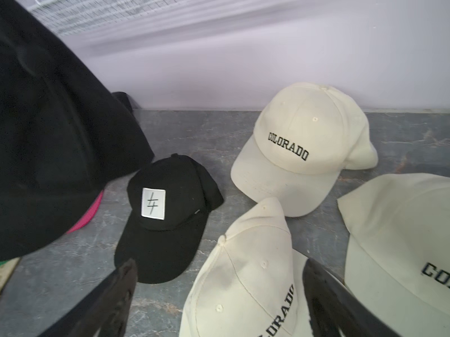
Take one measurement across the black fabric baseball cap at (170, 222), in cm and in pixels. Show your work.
Physical span ≈ 15.3 cm
Endpoints: (129, 201), (201, 238)
Apparent span = √((201 − 129)² + (238 − 201)²) = 81 px
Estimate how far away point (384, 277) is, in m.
0.237
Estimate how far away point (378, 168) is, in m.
0.311
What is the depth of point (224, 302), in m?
0.198
